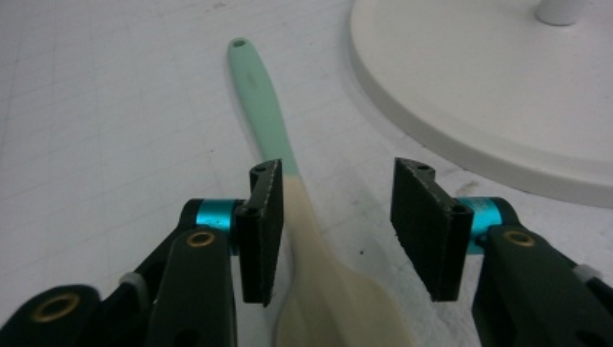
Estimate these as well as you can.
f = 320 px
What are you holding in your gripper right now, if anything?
Nothing is being held; the jaws are open.
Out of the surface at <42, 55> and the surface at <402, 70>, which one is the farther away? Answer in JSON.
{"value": "surface at <42, 55>"}
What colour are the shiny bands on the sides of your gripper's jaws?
Bright teal blue
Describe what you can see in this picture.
An open black gripper is over a spatula with a pale wooden-looking head, lying on a white surface next to a round white base.
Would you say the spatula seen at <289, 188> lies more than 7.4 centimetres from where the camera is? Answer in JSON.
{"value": true}
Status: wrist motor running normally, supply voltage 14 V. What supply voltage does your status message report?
14 V
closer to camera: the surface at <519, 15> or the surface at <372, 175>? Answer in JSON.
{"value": "surface at <372, 175>"}
